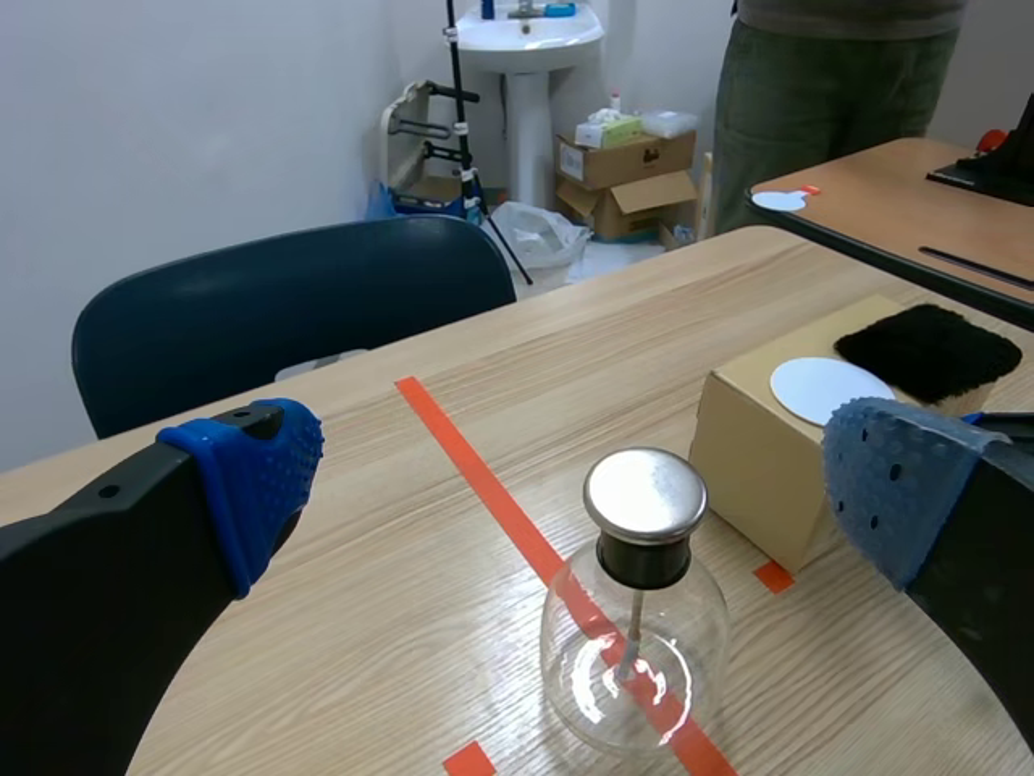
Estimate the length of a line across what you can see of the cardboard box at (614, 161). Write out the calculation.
True span ≈ 49.4 cm
Edge pixels: (556, 163), (692, 160)
Span in the image = √((692 − 556)² + (163 − 160)²) = 136 px
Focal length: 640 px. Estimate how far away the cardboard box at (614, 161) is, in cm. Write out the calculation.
Depth = focal length × true span / span in the image = 640 × 49.4 / 136 = 232.5 cm
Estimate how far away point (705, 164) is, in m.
2.330
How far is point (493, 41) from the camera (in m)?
2.177
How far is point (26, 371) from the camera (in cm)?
100.9
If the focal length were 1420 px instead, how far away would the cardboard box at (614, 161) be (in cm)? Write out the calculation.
Depth = focal length × true span / span in the image = 1420 × 49.4 / 136 = 515.8 cm
